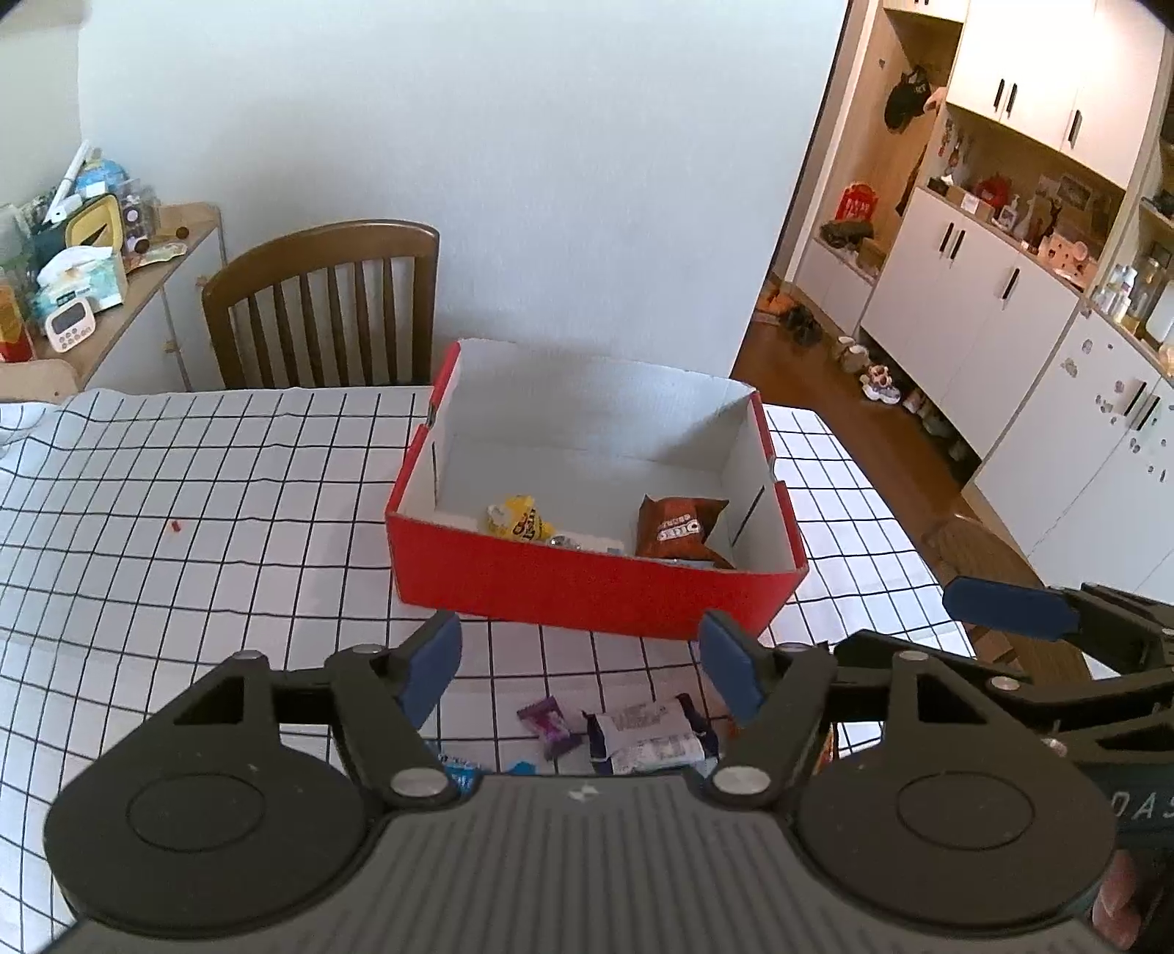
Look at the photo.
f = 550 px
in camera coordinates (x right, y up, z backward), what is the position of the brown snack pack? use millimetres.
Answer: [74, -31, -427]
